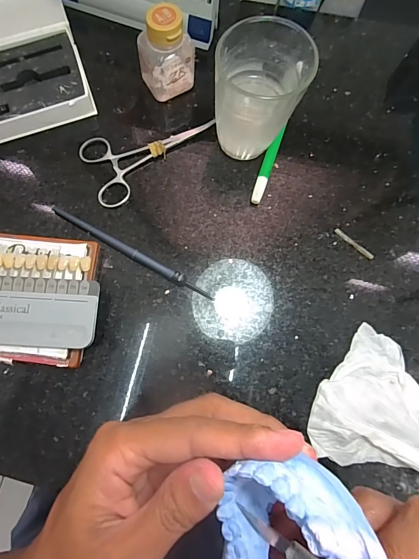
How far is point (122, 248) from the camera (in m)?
0.284
